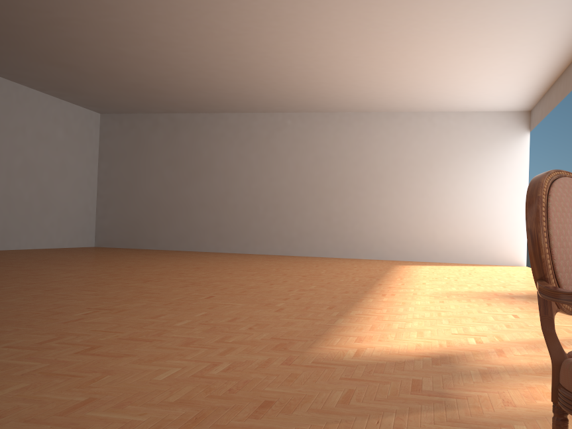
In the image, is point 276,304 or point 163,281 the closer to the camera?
point 276,304

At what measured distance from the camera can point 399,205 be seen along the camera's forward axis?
15.7 m

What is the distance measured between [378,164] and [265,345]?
12660 mm

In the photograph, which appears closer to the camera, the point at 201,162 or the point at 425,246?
the point at 425,246

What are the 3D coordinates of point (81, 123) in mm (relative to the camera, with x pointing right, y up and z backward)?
(-5814, 2588, -16954)

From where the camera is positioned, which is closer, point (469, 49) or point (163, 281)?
point (163, 281)

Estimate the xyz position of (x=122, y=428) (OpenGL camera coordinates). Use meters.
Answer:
(-0.58, -0.76, -2.11)

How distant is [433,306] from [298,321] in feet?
6.26

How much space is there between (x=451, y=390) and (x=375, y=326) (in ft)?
5.95

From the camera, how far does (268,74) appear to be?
1252cm

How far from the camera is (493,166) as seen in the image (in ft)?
49.7

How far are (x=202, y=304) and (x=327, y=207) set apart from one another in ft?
35.7

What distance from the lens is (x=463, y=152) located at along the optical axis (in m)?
15.3

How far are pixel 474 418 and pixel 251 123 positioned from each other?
1491 centimetres

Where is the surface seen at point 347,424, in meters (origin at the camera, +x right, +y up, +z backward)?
(0.23, -0.79, -2.21)

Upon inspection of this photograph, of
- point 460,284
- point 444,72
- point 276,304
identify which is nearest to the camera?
point 276,304

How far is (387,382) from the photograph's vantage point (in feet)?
9.37

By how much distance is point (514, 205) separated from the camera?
15.0 m

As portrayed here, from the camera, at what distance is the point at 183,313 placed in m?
4.92

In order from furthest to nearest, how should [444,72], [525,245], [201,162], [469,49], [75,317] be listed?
[201,162] > [525,245] > [444,72] > [469,49] > [75,317]

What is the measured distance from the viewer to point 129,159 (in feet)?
57.7

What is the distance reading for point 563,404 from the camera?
1.42 meters

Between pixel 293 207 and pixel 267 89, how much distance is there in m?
3.74
